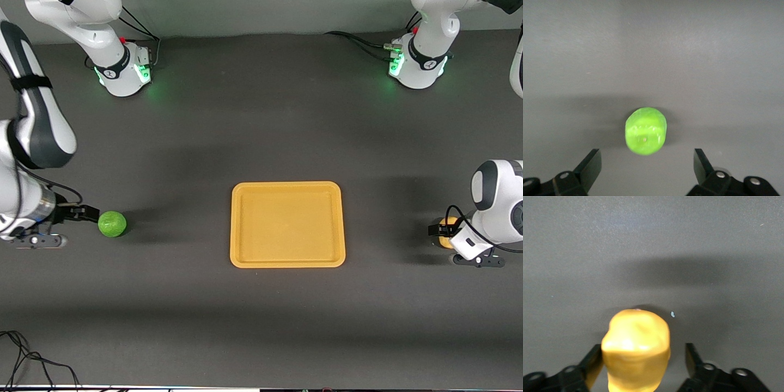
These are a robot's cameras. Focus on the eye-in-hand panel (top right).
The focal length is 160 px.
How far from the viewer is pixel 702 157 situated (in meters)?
0.129

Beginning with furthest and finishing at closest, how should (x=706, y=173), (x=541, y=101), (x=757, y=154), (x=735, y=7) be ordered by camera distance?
(x=757, y=154), (x=541, y=101), (x=735, y=7), (x=706, y=173)

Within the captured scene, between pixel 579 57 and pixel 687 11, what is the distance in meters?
0.206

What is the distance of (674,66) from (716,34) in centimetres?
9.2

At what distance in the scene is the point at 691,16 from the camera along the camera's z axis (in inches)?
10.65

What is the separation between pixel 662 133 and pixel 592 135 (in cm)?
15.6

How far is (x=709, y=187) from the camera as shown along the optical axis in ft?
0.295

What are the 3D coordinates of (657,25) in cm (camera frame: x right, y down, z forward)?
(0.5, -12.7, 27.3)

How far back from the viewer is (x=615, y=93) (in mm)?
297

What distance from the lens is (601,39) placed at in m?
0.277

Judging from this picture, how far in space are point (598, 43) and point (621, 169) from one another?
0.838 ft

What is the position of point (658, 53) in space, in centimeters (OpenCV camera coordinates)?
(0.8, -8.0, 28.3)

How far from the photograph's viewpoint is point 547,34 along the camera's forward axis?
0.898 ft

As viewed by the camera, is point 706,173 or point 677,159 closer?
point 706,173

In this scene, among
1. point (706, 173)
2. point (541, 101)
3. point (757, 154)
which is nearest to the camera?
point (706, 173)

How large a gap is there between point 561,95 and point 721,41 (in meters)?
0.312

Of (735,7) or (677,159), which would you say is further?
(677,159)

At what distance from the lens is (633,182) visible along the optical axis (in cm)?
33.8

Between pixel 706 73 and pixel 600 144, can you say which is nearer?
pixel 706 73

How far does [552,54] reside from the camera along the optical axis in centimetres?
28.1

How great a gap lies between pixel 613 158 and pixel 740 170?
0.888 ft

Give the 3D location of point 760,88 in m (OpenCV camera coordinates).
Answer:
(0.201, -0.019, 0.298)

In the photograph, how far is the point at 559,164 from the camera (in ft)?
1.073
